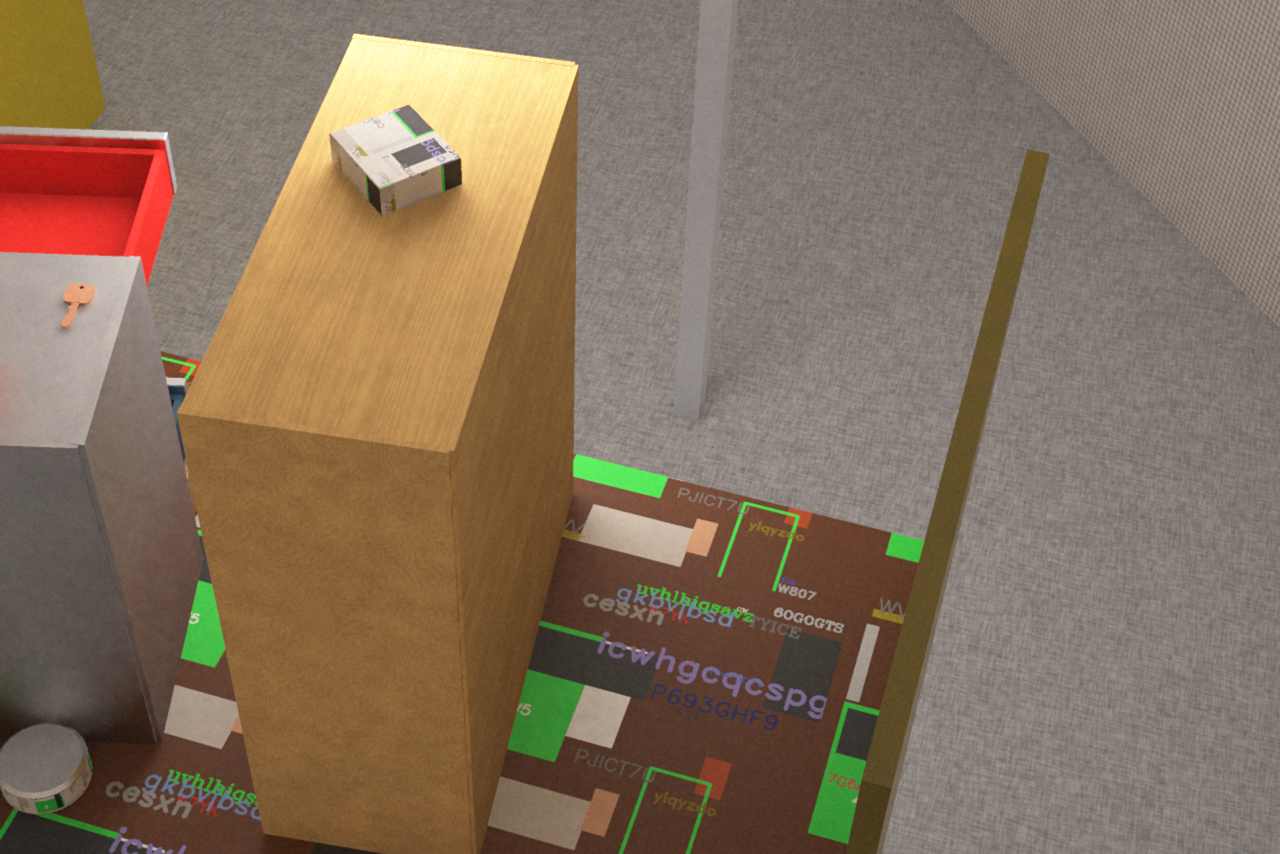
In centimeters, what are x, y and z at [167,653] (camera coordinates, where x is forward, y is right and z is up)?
(186.6, -46.3, -22.2)

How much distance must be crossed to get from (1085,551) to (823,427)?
0.47m

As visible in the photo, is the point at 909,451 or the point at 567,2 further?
the point at 567,2

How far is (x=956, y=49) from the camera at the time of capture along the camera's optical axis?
12.900ft

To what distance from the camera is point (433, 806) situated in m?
1.71

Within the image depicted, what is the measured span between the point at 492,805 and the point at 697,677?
0.25 metres

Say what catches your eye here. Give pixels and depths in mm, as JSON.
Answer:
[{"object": "box", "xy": [395, 159], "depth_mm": 1538}, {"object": "key", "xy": [76, 299], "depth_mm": 1661}]

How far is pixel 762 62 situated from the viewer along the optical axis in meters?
3.88

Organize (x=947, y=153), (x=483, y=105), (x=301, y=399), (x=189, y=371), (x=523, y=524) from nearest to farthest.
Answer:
(x=301, y=399) → (x=483, y=105) → (x=523, y=524) → (x=189, y=371) → (x=947, y=153)

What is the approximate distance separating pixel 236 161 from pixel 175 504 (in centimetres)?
184.7

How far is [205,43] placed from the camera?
385.9cm

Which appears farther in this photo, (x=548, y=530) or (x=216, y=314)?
(x=216, y=314)

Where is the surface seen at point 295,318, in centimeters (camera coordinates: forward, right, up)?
(144.9, -26.2, 8.3)

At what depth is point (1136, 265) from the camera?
3.48 m

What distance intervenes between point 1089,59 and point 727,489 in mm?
1227

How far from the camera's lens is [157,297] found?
3.34 meters

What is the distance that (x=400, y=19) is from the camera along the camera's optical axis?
3939 mm

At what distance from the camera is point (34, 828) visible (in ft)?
5.86
